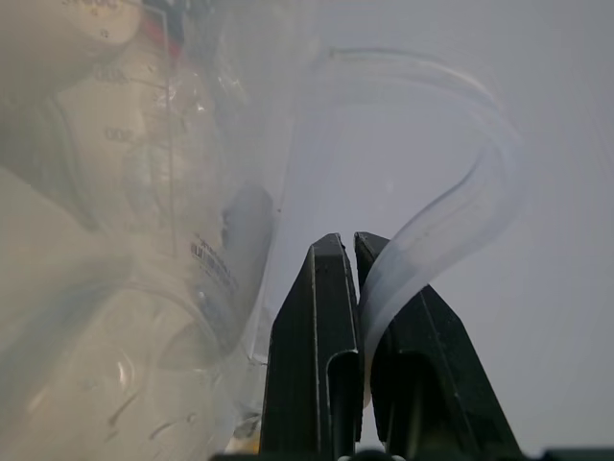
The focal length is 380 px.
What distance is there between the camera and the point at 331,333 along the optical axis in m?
0.06

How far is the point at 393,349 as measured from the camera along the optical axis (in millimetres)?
64

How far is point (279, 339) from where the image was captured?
0.07 meters

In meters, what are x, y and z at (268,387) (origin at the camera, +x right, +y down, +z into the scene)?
(-0.005, 0.025, 0.060)

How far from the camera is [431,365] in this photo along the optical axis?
0.06m

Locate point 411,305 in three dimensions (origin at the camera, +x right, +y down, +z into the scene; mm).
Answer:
(20, 13, 69)

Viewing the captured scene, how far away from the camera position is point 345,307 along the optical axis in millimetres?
68

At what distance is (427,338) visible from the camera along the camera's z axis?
0.208 ft

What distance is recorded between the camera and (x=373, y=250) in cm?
8.2

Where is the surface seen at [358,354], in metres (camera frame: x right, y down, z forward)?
(0.009, 0.020, 0.062)

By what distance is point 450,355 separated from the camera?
0.06 m

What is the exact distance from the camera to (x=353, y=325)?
65 mm
